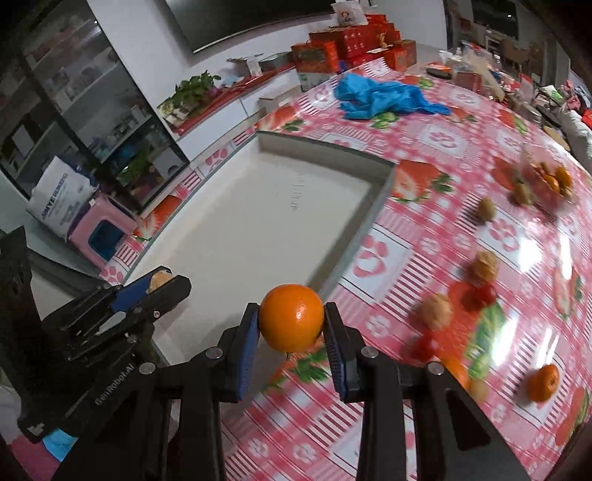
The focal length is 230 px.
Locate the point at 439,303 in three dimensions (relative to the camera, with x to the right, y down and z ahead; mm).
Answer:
(116, 39, 146)

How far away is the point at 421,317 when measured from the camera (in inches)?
6.48

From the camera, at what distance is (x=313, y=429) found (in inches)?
5.62

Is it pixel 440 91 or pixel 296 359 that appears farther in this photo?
pixel 440 91

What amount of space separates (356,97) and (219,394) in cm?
45.5

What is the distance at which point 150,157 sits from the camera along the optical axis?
1164 mm

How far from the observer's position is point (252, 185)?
293 millimetres

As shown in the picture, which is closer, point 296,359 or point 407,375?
point 407,375

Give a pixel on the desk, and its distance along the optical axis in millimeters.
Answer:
(426, 155), 249 millimeters

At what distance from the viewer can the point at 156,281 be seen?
0.159m

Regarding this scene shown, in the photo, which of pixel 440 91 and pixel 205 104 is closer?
pixel 440 91

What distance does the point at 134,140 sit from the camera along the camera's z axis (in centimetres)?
104.2

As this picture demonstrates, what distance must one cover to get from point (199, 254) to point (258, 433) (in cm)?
20.5

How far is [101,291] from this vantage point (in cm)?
13.9

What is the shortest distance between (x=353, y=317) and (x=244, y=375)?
13.2 cm

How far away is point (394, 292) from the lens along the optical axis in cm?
18.2

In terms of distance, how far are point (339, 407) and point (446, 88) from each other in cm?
63.9

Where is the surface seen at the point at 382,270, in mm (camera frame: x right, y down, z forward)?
(84, 16, 196)
